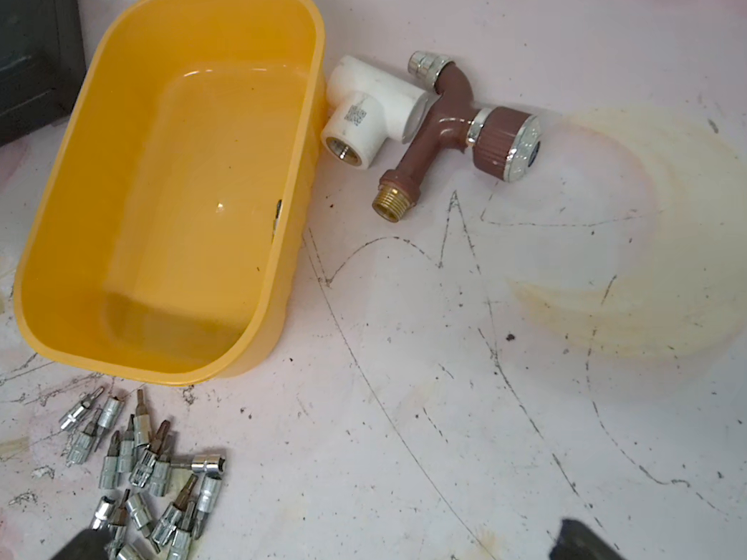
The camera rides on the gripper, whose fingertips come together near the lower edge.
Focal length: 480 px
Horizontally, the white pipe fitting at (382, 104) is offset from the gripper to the right.
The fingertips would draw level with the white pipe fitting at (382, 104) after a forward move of 0.257 meters.
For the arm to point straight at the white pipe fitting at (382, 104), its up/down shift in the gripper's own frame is 0.041 meters up.
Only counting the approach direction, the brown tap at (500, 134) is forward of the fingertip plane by 0.222 meters.
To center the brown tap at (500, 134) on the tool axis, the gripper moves 0.099 meters right and 0.031 meters up.
